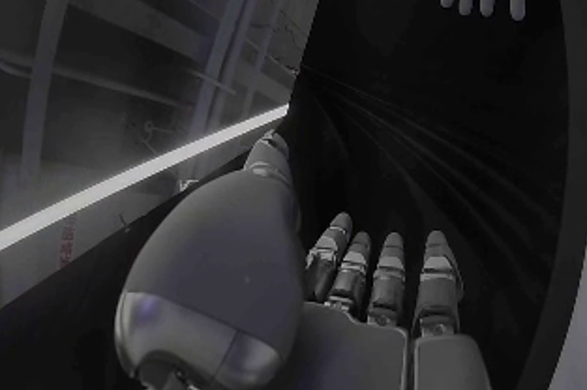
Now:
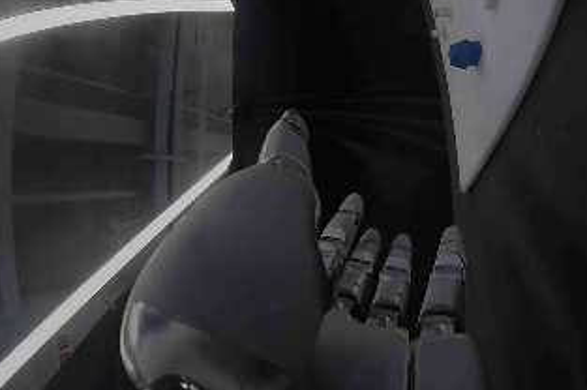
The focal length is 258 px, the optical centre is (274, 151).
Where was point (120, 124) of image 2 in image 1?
[179, 32]
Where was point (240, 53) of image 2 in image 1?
[322, 21]
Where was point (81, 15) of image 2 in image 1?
out of view
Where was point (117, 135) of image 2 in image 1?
[172, 41]
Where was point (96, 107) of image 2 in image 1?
[158, 6]
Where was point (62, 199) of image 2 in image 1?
[103, 85]
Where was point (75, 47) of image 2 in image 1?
out of view
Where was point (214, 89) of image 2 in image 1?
[281, 32]
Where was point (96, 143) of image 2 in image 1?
[150, 41]
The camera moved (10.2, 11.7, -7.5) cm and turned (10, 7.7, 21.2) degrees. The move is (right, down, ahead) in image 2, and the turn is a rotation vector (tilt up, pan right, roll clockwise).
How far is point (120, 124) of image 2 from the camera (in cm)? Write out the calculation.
Same point in image 1: (179, 32)
Lens distortion: too large to triangulate
Depth by eye ~ 203.1 cm
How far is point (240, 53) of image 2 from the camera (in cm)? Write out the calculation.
Same point in image 1: (322, 21)
Lens distortion: too large to triangulate
Depth by eye ~ 148.8 cm
